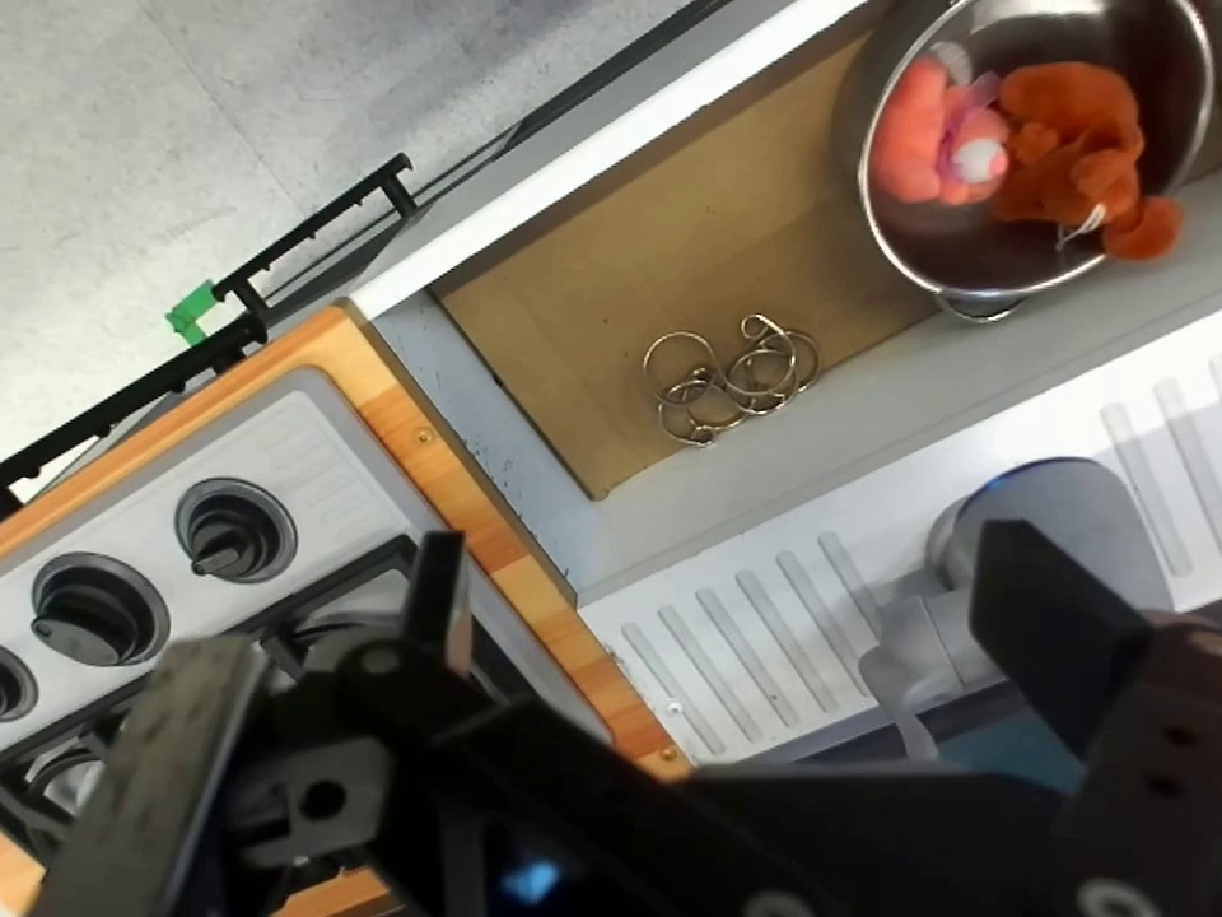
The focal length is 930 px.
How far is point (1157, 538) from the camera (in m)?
0.358
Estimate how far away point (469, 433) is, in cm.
39.0
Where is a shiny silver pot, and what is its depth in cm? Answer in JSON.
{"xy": [983, 263], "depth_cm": 36.0}
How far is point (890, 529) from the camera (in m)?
0.365
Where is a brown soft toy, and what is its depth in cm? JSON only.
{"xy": [1067, 99], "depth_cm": 33.3}
